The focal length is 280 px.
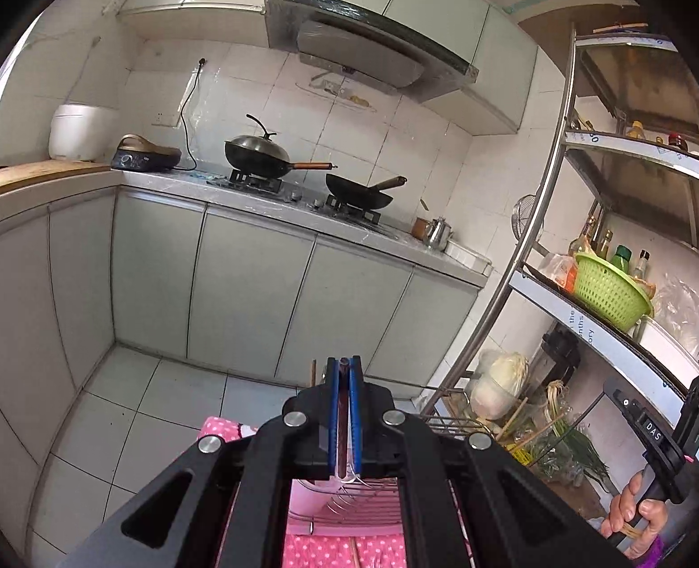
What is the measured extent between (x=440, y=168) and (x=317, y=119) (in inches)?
29.68

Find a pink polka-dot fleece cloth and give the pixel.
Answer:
(301, 552)

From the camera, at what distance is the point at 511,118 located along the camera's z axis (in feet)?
3.308

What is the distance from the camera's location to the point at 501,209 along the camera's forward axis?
3.714ft

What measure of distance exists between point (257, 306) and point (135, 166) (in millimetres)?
706

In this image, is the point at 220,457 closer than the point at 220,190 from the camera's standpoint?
Yes

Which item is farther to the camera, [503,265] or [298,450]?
[503,265]

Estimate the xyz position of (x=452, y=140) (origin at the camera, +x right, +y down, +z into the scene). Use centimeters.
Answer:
(61.3, -86.0, 141.0)

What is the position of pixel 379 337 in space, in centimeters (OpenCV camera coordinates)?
(12.6, 22.6, 114.6)

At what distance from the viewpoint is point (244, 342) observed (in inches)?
40.38

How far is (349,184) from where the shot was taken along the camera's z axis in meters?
1.062

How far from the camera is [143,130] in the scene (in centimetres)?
100.5

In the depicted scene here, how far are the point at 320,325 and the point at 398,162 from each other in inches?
38.81

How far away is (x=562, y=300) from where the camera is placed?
1.402 feet

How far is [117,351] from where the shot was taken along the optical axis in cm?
88.0

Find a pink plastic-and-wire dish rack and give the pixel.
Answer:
[347, 512]

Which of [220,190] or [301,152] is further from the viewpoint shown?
[301,152]

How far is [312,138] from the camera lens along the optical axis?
1.272m

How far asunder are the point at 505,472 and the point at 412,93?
5.452ft
